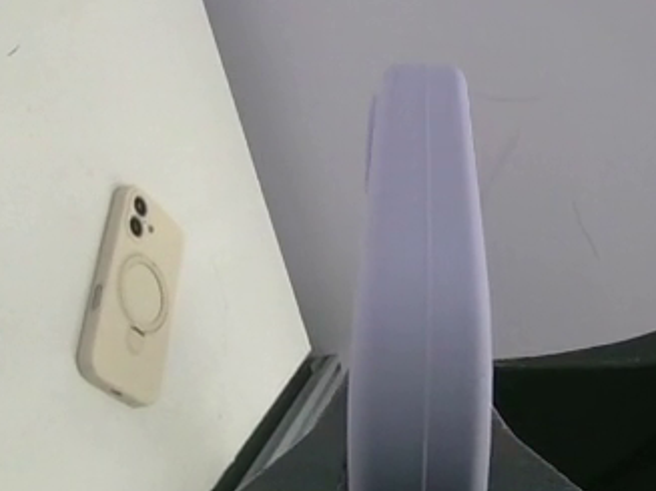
What's the distance from my viewpoint to the spot at [420, 321]?
~7 cm
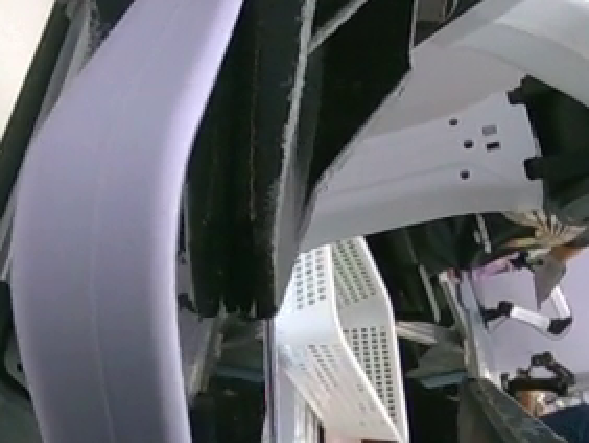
What's the distance from my viewpoint to the spot at [107, 90]?
~7 cm
